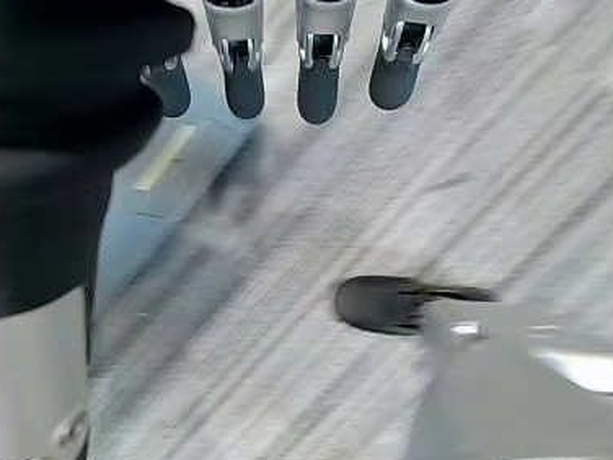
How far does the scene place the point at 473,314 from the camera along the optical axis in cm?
36.6

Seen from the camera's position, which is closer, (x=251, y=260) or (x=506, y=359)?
(x=506, y=359)

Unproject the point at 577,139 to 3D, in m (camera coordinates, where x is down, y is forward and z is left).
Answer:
(-0.091, 0.543, -0.273)

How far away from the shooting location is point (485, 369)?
0.22m

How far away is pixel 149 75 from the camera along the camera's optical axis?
0.14m

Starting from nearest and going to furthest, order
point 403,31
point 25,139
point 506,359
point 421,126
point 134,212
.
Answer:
point 25,139 < point 403,31 < point 506,359 < point 134,212 < point 421,126

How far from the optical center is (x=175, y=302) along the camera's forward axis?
2.126 feet

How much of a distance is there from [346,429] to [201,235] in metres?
0.29

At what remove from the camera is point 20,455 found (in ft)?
0.22

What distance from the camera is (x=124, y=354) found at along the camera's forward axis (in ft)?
2.18

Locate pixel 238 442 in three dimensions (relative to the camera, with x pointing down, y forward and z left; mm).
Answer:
(256, 612, 81)

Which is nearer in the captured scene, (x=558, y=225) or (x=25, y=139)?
(x=25, y=139)

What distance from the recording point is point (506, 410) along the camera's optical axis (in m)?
0.18

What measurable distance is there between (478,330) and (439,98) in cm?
34.0

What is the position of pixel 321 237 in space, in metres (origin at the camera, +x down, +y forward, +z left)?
(0.009, 0.602, -0.018)

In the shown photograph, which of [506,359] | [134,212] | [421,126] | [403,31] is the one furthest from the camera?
[421,126]

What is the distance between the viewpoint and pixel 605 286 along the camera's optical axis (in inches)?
20.87

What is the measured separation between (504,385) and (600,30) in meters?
0.49

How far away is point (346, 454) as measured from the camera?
57.8 cm

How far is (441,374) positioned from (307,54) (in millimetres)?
156

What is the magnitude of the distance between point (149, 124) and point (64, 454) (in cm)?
5.0

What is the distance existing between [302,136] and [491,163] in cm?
21.2

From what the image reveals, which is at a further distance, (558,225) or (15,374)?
(558,225)
